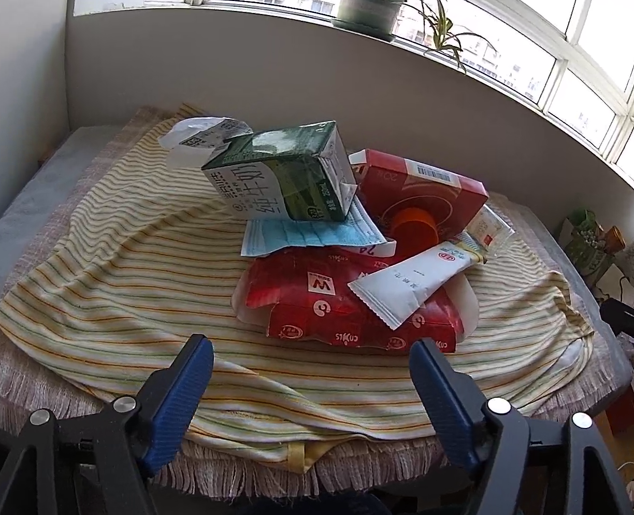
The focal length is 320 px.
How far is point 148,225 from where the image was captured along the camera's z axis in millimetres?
241

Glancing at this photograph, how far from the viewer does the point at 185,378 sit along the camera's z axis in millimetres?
84

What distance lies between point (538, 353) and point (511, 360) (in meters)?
0.036

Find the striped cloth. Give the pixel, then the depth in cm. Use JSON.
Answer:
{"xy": [110, 292], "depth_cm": 19.0}

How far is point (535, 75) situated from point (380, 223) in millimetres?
1514

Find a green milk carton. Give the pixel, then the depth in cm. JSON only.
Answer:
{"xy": [278, 176], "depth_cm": 21.0}

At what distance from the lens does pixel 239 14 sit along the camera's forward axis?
33.7cm

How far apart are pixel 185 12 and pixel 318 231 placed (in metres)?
0.384

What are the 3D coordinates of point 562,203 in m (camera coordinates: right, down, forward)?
(0.600, -0.130, 0.603)

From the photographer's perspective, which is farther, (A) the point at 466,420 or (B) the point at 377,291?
(B) the point at 377,291

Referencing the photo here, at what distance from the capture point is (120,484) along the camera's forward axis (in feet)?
0.141

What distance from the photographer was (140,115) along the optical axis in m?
0.400

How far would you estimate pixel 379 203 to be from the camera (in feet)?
0.921

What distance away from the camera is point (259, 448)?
0.489 ft

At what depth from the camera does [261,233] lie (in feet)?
0.736

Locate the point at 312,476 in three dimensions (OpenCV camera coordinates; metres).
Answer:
(-0.002, 0.124, 0.151)

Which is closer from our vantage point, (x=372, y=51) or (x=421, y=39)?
(x=372, y=51)

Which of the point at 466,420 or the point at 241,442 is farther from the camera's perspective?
the point at 241,442

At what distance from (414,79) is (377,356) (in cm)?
40.9
